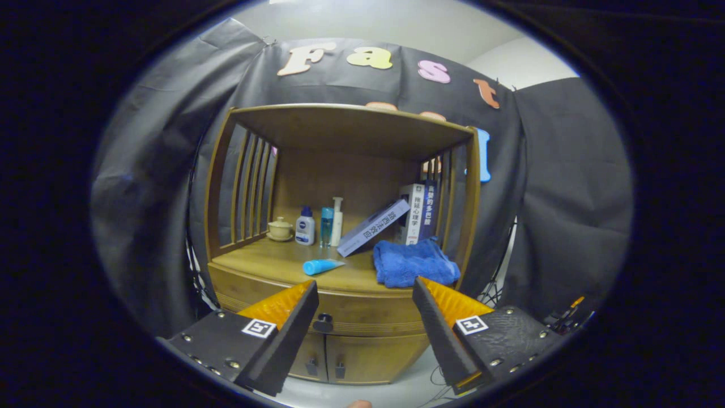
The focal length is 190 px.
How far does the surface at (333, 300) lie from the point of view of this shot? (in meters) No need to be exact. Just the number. 0.31
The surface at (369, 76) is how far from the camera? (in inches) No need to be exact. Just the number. 24
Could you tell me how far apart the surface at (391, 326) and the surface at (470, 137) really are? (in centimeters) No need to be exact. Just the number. 50
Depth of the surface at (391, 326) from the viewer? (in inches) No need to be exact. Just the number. 13
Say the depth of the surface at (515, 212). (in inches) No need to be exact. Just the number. 30
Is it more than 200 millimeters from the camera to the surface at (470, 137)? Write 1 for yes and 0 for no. 1
